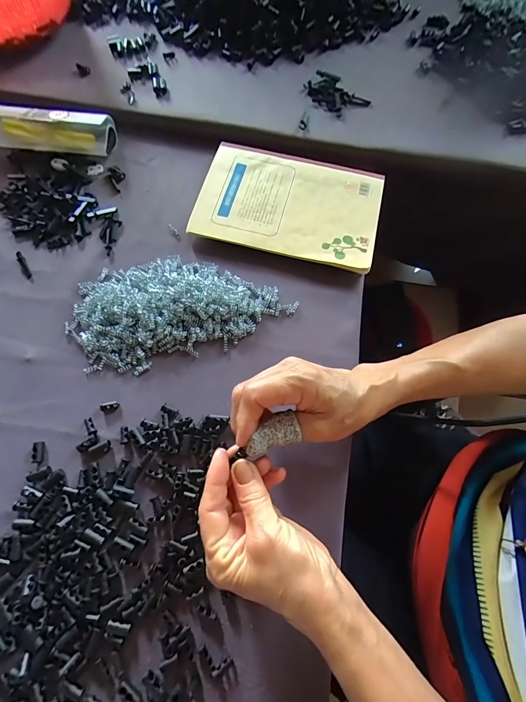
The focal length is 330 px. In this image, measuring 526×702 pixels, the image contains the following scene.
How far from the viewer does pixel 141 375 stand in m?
0.326

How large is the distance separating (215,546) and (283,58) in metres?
0.601

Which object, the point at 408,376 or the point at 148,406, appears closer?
the point at 408,376

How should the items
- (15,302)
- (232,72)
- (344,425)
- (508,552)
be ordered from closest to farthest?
(344,425), (508,552), (15,302), (232,72)

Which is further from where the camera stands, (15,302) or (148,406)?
(15,302)

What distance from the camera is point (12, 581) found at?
0.872 feet

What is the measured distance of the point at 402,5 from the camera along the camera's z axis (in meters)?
0.511

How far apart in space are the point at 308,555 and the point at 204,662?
0.437 ft

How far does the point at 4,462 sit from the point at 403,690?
0.347m

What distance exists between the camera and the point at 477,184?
0.440m

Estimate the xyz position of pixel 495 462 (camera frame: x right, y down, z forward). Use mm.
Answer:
(243, 116, 346)

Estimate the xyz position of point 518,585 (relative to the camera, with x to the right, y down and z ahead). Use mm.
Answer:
(195, 179, 253)

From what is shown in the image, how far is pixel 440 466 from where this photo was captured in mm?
474

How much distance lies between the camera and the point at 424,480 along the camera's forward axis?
0.476 meters

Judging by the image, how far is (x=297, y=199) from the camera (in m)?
0.387

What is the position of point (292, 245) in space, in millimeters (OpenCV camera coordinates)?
(33, -116, 366)

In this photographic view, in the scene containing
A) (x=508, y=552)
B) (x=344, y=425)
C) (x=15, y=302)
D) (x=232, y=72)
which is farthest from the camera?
(x=232, y=72)

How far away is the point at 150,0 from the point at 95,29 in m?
0.096

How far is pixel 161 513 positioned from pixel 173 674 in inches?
4.40

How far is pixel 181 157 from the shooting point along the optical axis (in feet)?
1.378

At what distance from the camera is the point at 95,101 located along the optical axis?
44.5 centimetres

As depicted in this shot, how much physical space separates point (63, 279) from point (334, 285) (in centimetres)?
29.9

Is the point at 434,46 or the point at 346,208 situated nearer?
the point at 346,208
